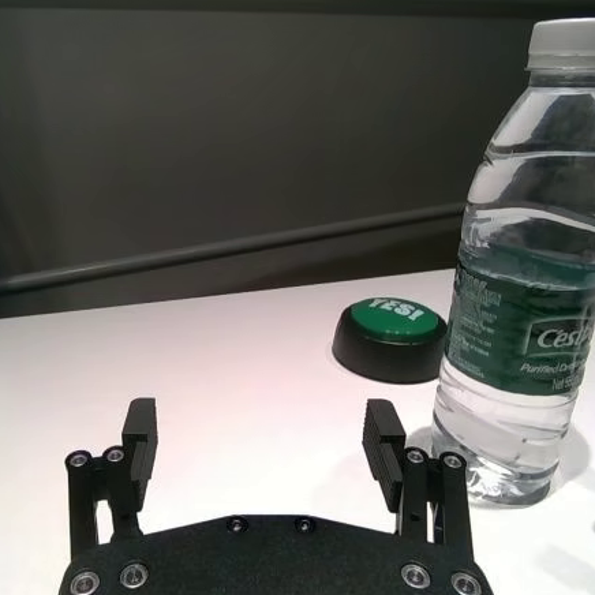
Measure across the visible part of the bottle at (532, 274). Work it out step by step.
Actual span ≈ 22.3 cm
Edge pixels: (491, 501), (579, 19)
Apparent span = sqrt((579 - 491)^2 + (501 - 19)^2) = 490 px
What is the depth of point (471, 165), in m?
1.221
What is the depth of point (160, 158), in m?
0.954
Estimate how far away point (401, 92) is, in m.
1.092
